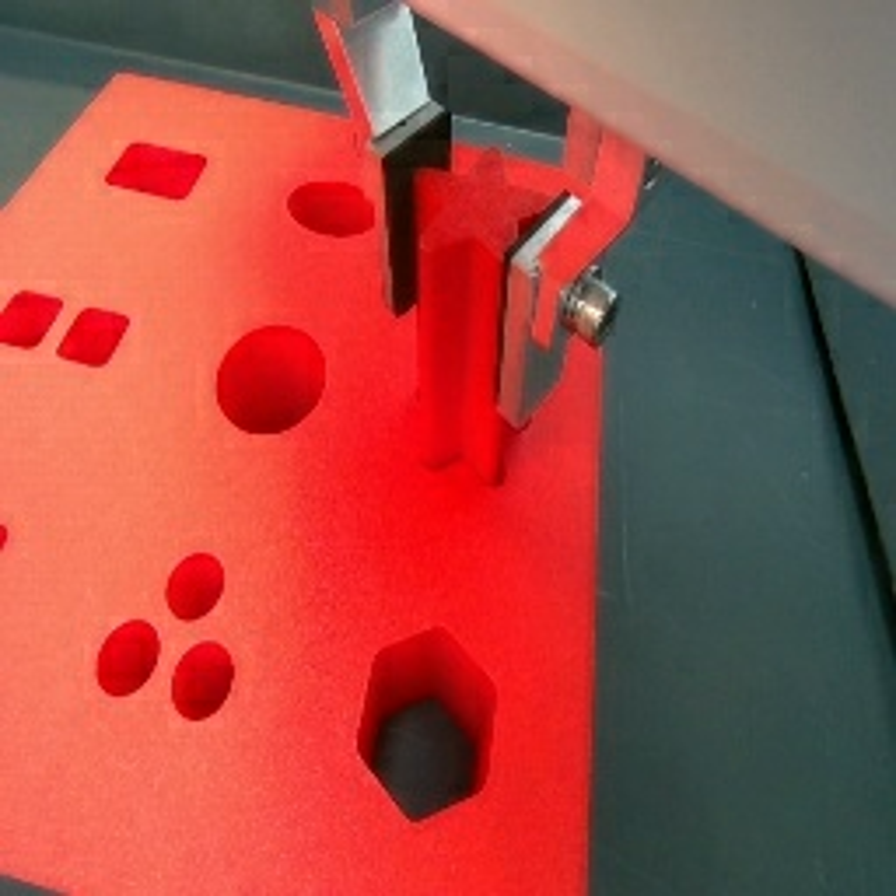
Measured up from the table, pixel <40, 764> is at 5.3 centimetres.
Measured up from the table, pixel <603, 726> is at 0.0 centimetres.
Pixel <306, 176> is 5.3 centimetres above the table.
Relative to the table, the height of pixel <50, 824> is 5.2 centimetres.
